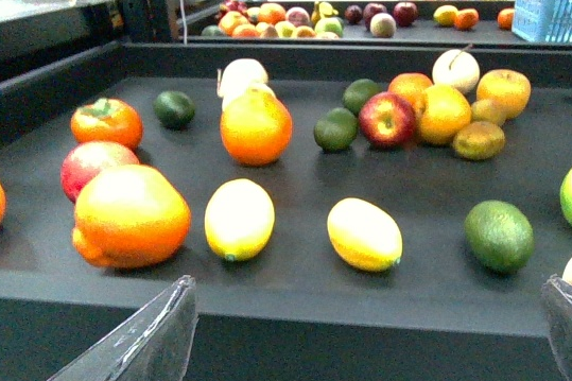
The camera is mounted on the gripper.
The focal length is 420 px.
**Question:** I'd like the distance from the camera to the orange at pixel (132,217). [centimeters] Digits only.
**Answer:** 35.4

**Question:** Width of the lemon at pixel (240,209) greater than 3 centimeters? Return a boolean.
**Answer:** true

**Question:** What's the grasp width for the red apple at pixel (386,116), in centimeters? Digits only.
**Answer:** 8.0

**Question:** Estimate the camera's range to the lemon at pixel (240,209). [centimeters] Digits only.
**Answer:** 38.9

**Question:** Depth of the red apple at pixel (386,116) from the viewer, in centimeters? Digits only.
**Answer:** 62.0

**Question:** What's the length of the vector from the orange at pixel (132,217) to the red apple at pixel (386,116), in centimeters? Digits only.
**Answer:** 38.9

